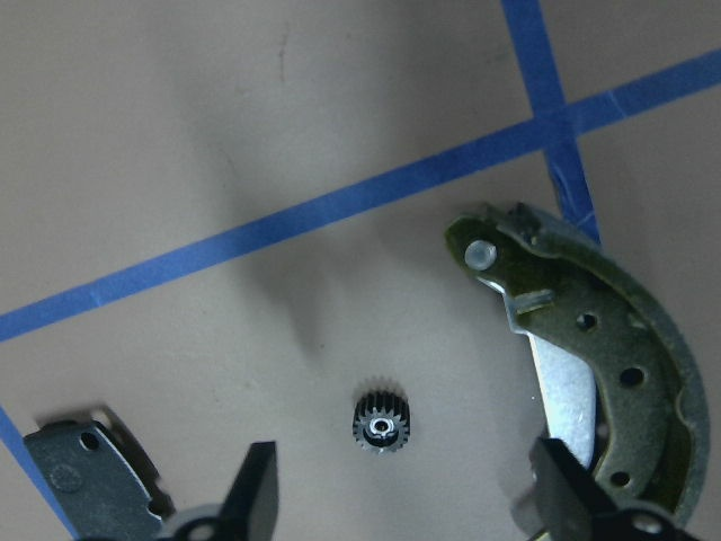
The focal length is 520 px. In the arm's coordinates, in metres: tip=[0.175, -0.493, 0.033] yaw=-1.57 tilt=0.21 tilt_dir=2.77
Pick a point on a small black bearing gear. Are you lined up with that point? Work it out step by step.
Small black bearing gear: pixel (381, 419)
Spot straight below the gripper: (404, 392)
Gap right in the picture ~ -0.009 m
Gap up in the picture ~ -0.009 m
Picture right, in the arm's axes = (cos(yaw), sin(yaw)) = (cos(-1.57), sin(-1.57)) = (0.001, -1.000)
Picture up, in the arm's axes = (-sin(yaw), cos(yaw)) = (1.000, 0.001)
Move = gap right * picture right + gap up * picture up = -0.009 * (0.001, -1.000) + (-0.009) * (1.000, 0.001) = (-0.009, 0.009) m
New position = tip + move = (0.175, -0.493) + (-0.009, 0.009) = (0.166, -0.484) m
Distance to move = sqrt((-0.009)**2 + 0.009**2) = 0.013 m
Lined up (within 0.02 m)? 0.013 < 0.02, so yes
